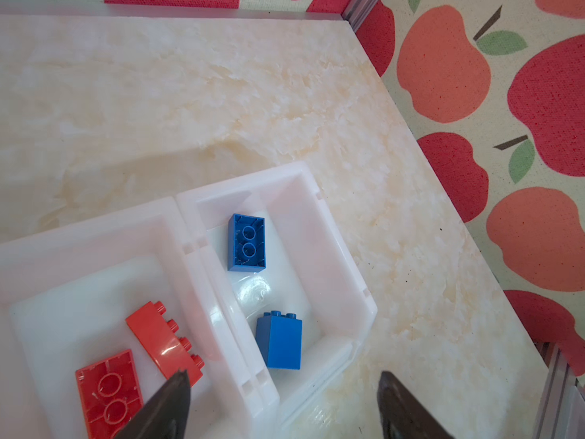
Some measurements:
[INFO] left or right the containers located at column 332, row 234: right
[INFO] EE vertical move in image to aim at the red plate located at column 110, row 401: down
[INFO] sideways alignment to the flat blue brick located at column 246, row 243: left by 3.3 centimetres
[INFO] fingertips → the tall blue block located at column 279, row 340: 13.8 centimetres
[INFO] tool tip to the red plate located at column 110, row 401 along axis: 4.9 centimetres
[INFO] Euclidean distance to the long red brick located at column 165, row 339 from fingertips: 12.8 centimetres
[INFO] TCP lateral offset to the red plate located at column 110, row 401: left by 11.1 centimetres
